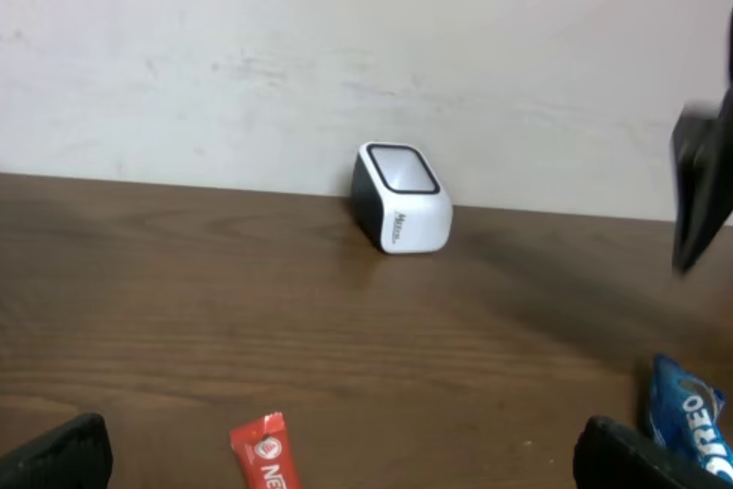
Operator: By how much should the gripper move forward to bring its tips level with the blue packet located at [687, 404]? Report lengths in millimeters.
Robot: 182
Operator: Would lining up on the blue packet located at [687, 404] mean heading right? Return a boolean.
Robot: True
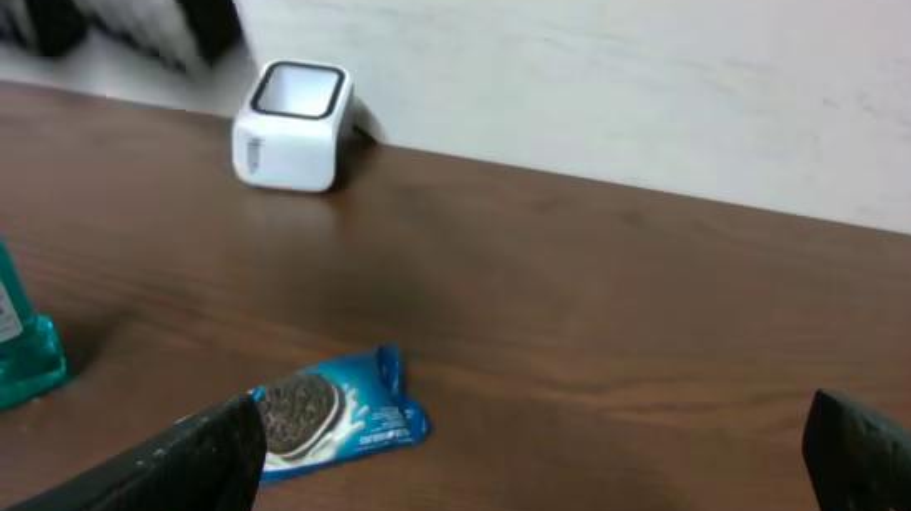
Operator: By how much should the gripper move forward to bring its tips level with the packet located at [341, 413]? Report lengths in millimeters.
Robot: 127
Operator: Would lining up on the packet located at [341, 413] mean heading right? Return a boolean.
Robot: False
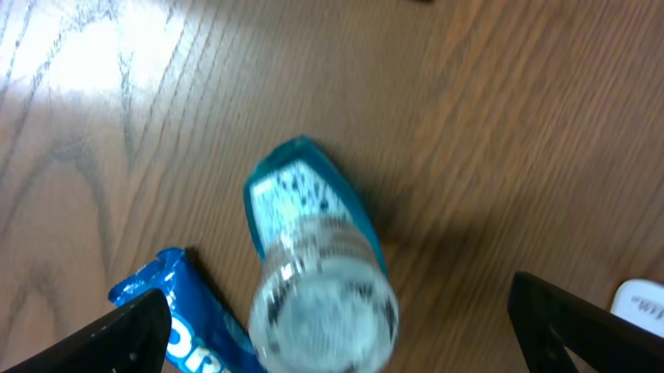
Operator: By how much should the gripper move forward to bring its tips level with the blue packet located at [211, 347]? Report lengths in millimeters.
Robot: 82
Operator: Would lining up on the blue packet located at [211, 347] mean heading right? Return a boolean.
Robot: False
